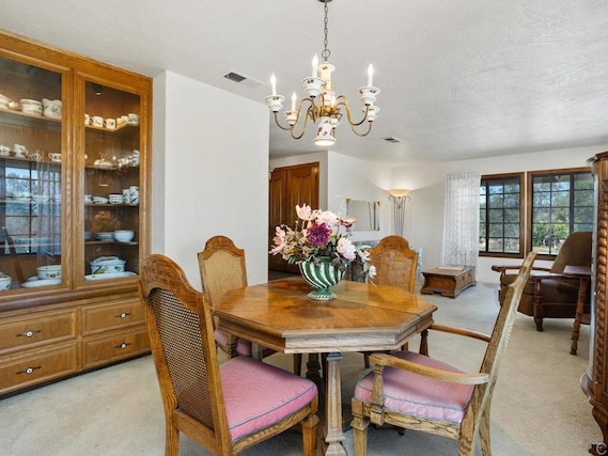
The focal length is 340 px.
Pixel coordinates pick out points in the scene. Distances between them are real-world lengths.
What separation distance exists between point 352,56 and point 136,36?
1527 mm

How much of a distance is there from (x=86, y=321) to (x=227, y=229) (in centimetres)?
136

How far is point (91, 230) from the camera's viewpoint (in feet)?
9.14

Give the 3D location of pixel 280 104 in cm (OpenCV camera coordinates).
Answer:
(-13, -69, 192)

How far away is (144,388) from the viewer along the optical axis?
2.41 m

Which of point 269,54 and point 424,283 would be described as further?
point 424,283

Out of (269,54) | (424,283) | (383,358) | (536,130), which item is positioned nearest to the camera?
(383,358)

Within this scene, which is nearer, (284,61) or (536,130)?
(284,61)

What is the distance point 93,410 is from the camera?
7.00 feet

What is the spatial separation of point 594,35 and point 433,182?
518cm

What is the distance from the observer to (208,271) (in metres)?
2.42

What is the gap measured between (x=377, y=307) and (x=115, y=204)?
7.86 feet

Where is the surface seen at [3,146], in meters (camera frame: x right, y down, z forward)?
(-2.06, -0.56, 2.39)

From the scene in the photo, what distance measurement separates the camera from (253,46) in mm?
2468

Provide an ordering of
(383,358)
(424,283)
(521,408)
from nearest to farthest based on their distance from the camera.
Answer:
(383,358)
(521,408)
(424,283)

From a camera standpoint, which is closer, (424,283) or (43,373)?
(43,373)

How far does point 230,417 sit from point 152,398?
4.35 feet

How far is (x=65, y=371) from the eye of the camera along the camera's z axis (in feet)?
8.30

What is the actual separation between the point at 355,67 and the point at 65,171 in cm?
236

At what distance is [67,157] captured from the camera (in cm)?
258

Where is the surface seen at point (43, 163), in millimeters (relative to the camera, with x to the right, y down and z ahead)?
(-1910, -470, 2544)

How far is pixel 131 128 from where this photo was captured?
3000 millimetres

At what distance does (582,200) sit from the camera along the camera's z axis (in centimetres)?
578
